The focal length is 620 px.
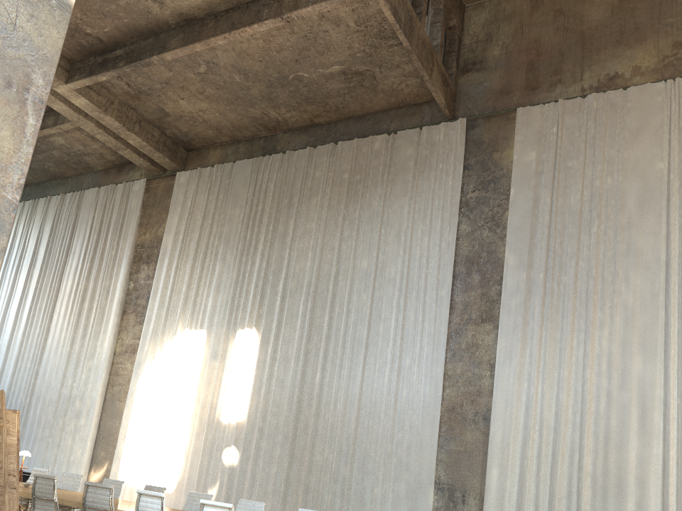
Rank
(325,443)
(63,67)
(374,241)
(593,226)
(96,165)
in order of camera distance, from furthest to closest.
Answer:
(96,165)
(63,67)
(374,241)
(325,443)
(593,226)

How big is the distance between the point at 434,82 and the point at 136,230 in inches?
340

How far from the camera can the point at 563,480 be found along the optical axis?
9.18m

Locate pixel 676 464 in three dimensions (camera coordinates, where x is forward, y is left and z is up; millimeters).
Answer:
(8603, -4798, -2971)

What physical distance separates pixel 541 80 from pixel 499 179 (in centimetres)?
210

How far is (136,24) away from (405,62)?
16.9 feet

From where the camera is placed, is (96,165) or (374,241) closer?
(374,241)

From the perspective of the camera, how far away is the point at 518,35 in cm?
1306

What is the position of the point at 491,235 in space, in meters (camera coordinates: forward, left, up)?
(11.60, -2.77, 0.36)

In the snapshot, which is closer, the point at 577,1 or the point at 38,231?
the point at 577,1

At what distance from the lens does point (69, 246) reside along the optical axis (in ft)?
57.9

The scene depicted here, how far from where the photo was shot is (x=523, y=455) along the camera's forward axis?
377 inches

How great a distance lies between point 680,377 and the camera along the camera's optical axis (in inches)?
355

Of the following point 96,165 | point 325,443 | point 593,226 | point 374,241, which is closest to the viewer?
point 593,226

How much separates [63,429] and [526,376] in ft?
36.9

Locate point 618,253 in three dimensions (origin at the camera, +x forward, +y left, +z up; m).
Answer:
(10.17, -4.47, 0.03)

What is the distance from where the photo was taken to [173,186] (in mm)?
16584

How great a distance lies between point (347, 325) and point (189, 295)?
4463mm

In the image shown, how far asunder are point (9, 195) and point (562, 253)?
8.66 m

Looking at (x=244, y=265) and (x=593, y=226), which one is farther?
(x=244, y=265)

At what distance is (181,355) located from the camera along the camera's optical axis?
45.6 ft

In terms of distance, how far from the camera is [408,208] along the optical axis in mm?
12492

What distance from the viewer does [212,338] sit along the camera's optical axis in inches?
540
